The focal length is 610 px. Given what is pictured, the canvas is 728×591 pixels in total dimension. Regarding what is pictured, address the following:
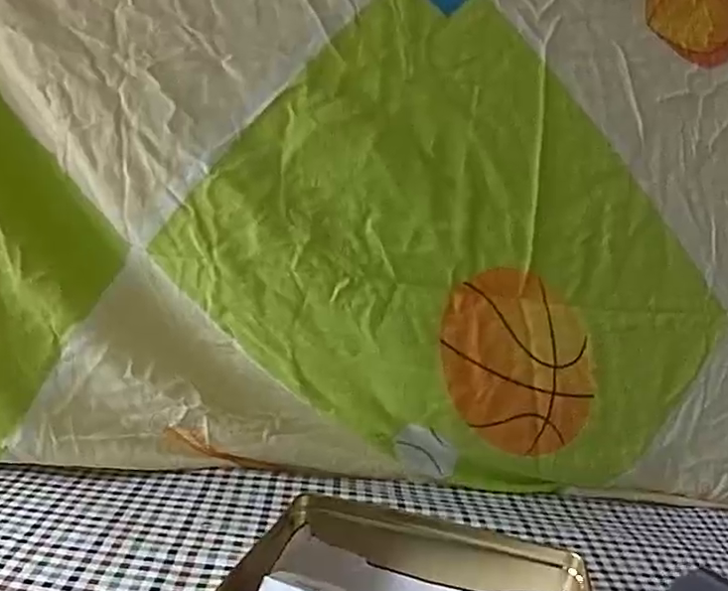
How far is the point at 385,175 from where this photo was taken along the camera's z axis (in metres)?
0.469

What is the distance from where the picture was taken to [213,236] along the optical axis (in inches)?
18.17

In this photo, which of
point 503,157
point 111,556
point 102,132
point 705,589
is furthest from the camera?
point 503,157

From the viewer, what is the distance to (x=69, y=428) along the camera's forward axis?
0.465 metres

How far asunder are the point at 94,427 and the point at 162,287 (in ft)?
0.447

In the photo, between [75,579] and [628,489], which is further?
[628,489]

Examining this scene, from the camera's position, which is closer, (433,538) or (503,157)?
(433,538)

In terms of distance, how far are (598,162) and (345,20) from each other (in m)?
0.234

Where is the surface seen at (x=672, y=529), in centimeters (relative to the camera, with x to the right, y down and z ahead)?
(31.8, 20.0, 51.6)

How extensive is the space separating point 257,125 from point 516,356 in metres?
0.276

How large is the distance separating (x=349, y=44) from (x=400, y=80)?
0.158 feet

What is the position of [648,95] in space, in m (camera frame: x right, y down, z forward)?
(0.266, -0.198, 0.500)

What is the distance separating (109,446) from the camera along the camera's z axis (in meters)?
0.480

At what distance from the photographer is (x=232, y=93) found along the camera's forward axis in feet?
1.462

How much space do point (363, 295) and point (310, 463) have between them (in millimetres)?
162

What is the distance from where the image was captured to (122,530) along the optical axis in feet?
1.284

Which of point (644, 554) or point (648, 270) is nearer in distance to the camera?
point (644, 554)

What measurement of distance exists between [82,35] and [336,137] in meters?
0.214

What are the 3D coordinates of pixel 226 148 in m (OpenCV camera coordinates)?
(-0.098, -0.115, 0.450)

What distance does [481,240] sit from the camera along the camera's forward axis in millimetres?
488

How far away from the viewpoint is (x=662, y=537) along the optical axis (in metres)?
0.494

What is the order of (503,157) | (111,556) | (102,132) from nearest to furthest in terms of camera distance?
(111,556) < (102,132) < (503,157)

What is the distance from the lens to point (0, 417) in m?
0.440
